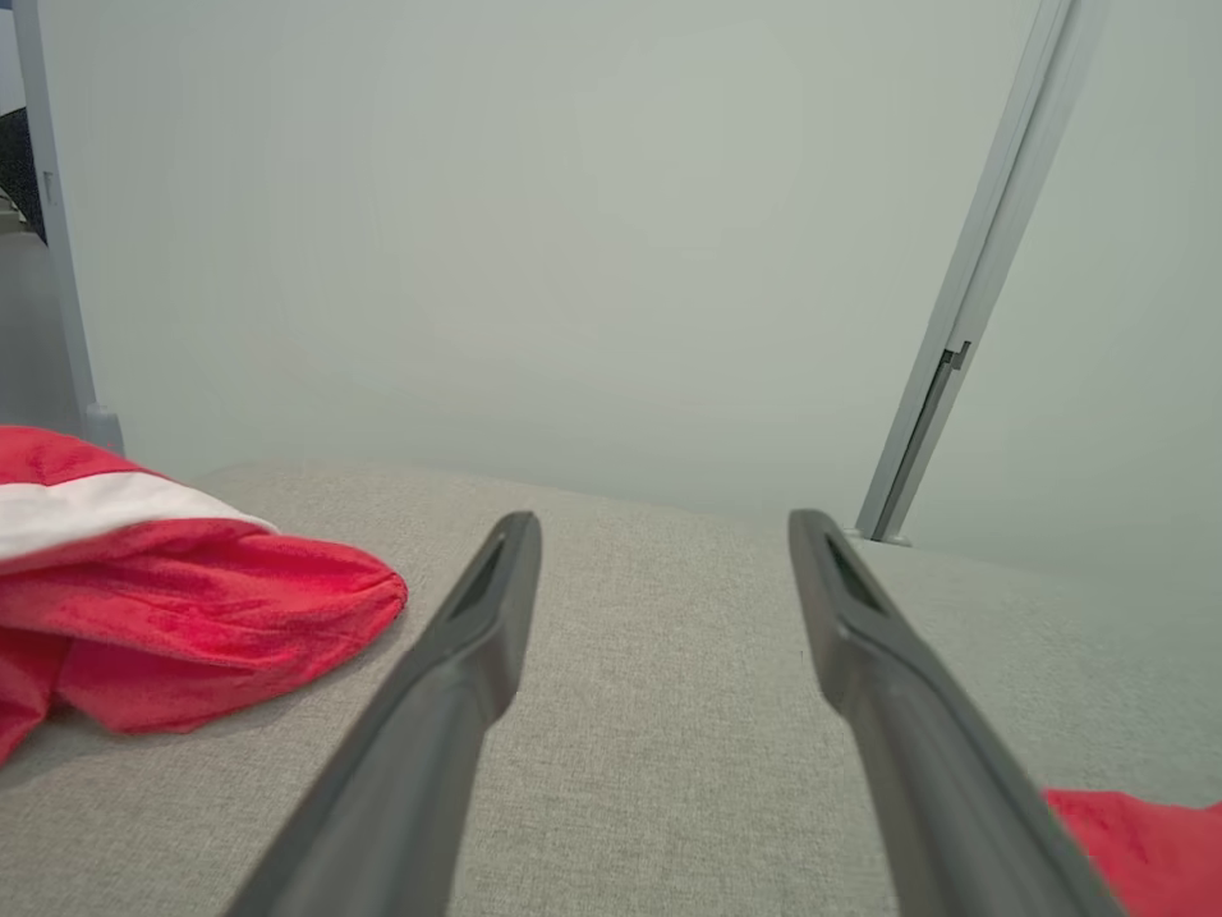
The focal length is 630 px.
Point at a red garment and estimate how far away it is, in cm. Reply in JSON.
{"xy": [74, 586], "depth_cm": 21.0}
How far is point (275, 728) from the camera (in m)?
0.252
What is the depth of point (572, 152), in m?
0.632
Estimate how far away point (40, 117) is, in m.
0.597
